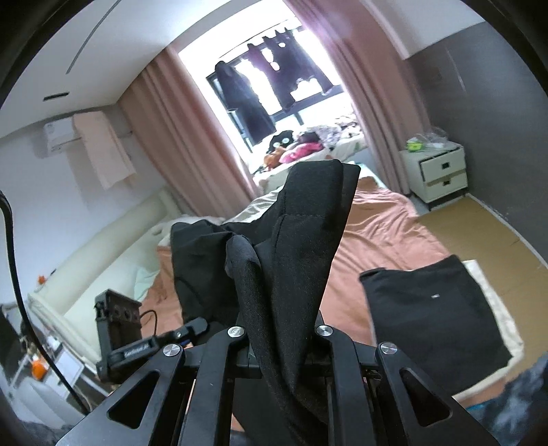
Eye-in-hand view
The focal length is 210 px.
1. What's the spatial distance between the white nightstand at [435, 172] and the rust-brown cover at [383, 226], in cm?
Approximately 88.6 cm.
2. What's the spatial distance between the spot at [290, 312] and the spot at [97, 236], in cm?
Approximately 196.2 cm.
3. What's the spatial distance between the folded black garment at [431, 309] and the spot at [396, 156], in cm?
Approximately 157.8 cm.
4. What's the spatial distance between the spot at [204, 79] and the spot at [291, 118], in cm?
Approximately 142.7 cm.
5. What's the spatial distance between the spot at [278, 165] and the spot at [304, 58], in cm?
Approximately 119.8 cm.
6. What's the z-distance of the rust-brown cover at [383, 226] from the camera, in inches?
Approximately 30.3 in.
